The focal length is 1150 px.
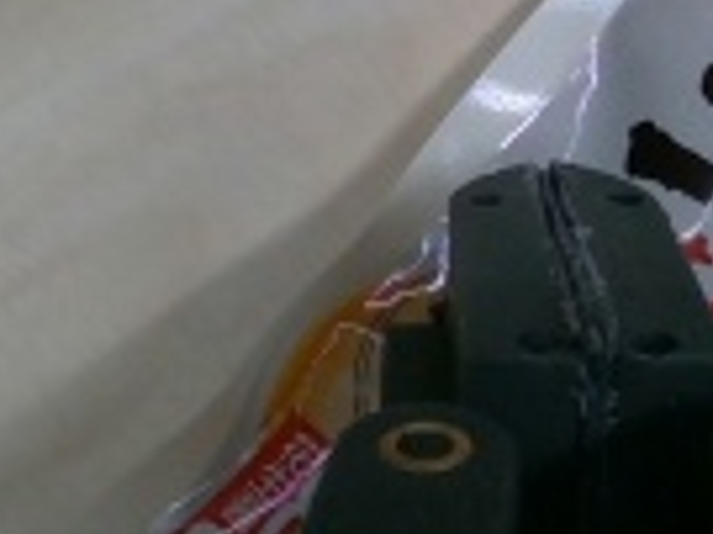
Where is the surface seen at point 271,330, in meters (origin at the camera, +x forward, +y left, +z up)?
(0.122, 0.009, -0.006)

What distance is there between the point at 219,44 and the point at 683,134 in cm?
5.3

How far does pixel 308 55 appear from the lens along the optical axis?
12.7 cm

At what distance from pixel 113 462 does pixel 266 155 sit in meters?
0.035

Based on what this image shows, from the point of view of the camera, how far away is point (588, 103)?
110 millimetres

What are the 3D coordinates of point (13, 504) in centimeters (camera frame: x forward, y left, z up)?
(11.9, 3.4, -2.3)

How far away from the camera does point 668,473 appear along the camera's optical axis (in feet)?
0.250

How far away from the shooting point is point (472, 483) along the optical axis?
0.067 meters

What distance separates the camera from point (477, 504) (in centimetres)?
6.5

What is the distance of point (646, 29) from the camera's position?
110 mm

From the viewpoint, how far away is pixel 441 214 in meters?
0.123

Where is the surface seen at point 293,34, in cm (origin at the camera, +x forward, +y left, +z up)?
(12.7, 0.7, 2.6)

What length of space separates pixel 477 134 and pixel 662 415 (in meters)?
0.051

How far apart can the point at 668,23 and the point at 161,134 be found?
5.5 centimetres

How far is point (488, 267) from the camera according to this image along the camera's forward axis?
87mm

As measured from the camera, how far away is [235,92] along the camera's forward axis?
126 millimetres
